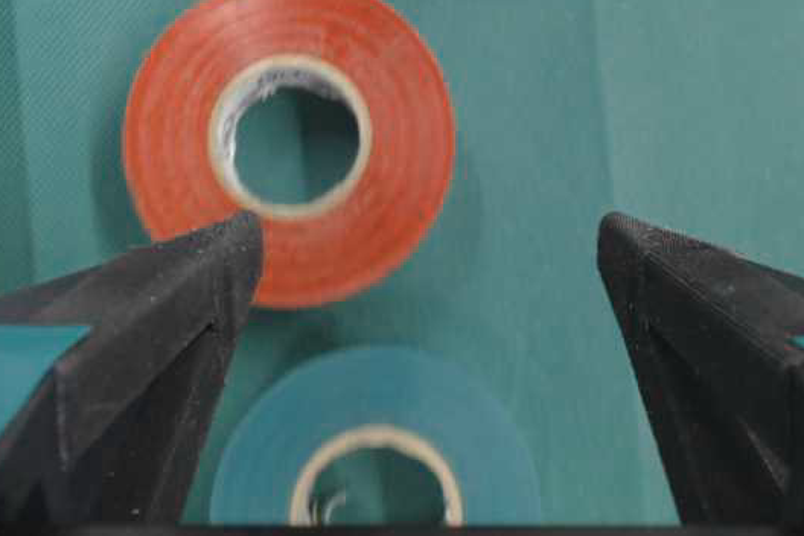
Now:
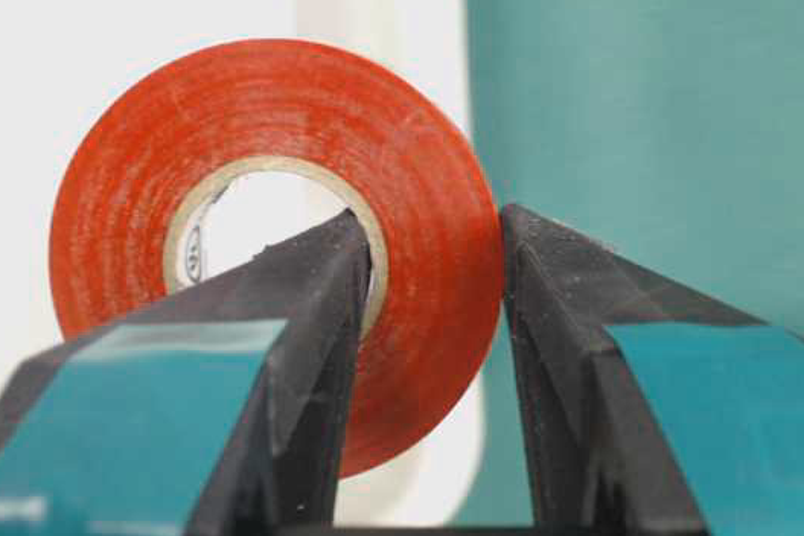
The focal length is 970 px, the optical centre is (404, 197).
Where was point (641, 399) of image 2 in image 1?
on the gripper
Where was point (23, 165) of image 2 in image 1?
out of view
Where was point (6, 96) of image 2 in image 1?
out of view
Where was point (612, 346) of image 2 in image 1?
on the gripper
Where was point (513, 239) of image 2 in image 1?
on the gripper
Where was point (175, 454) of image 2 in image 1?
on the gripper
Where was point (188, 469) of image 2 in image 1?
on the gripper
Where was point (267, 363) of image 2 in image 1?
on the gripper
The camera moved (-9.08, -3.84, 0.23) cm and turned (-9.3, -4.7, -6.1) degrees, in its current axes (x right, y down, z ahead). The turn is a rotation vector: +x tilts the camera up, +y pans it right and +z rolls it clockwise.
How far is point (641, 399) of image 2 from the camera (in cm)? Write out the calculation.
In image 1: it moves with the camera, so can't triangulate
Depth ≈ 9.1 cm
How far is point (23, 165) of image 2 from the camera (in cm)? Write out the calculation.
In image 1: out of view, so can't triangulate
Depth ≈ 23.5 cm
